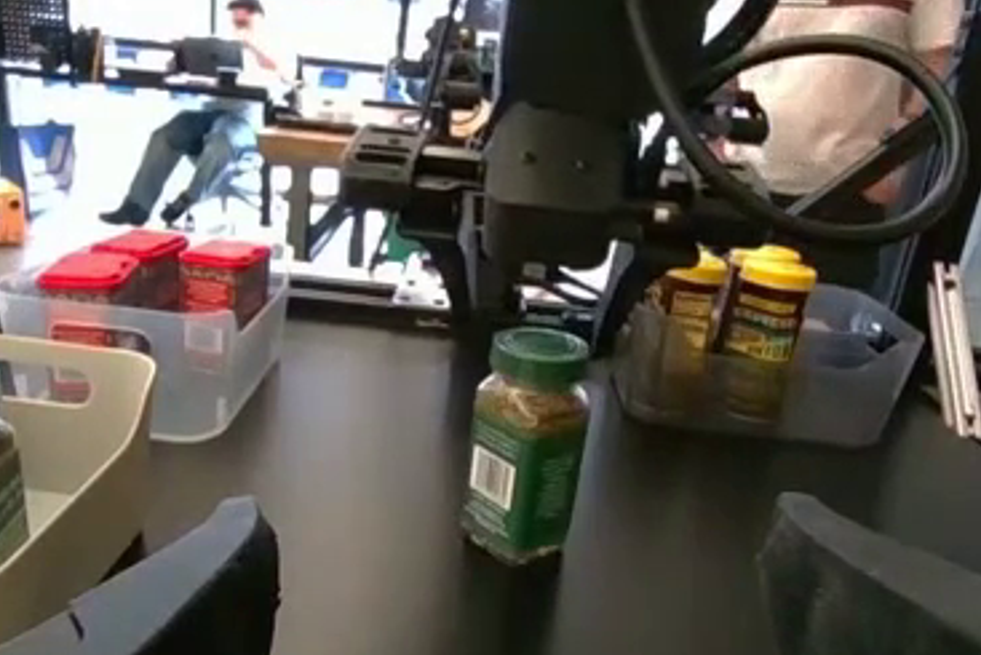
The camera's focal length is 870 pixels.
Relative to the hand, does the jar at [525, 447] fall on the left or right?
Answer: right
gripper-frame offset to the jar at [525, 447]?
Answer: 2.9 centimeters to the right, 10.6 centimeters down, 27.6 centimeters forward
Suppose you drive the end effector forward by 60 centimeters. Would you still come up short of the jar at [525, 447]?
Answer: Nope
